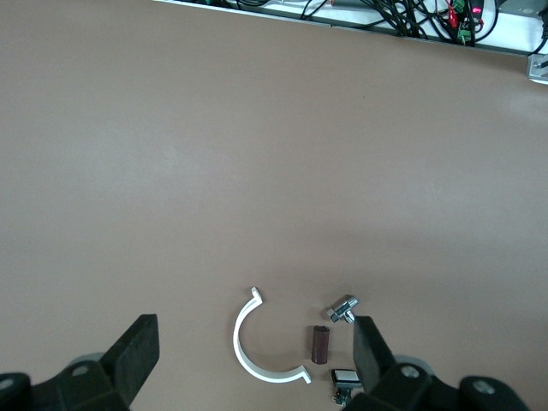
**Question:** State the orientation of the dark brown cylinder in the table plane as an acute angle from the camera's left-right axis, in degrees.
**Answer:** 85 degrees

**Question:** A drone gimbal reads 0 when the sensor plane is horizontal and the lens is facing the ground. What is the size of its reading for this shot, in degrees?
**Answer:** 3 degrees

